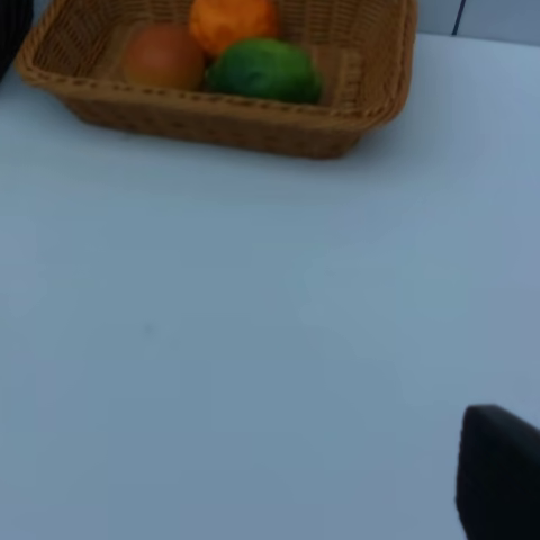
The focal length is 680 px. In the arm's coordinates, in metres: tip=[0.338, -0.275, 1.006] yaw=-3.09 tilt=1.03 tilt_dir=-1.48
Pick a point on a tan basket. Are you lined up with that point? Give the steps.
Tan basket: at (214, 118)
Going straight down, the gripper lands: below the picture
Error right in the picture ≈ 0.018 m
Error up in the picture ≈ 0.352 m
Picture right, in the arm's axes = (cos(yaw), sin(yaw)) = (cos(-3.09), sin(-3.09)) = (-0.999, -0.052)
Picture up, in the arm's axes = (-sin(yaw), cos(yaw)) = (0.052, -0.999)
Move = error right * picture right + error up * picture up = 0.018 * (-0.999, -0.052) + 0.352 * (0.052, -0.999) = (0.000, -0.353) m
Goal = tip + move = (0.338, -0.275) + (0.000, -0.353) = (0.338, -0.628) m
Length of the move = sqrt(0.000^2 + (-0.353)^2) = 0.353 m
Lined up (within 0.02 m)? 0.353 >= 0.02, so no
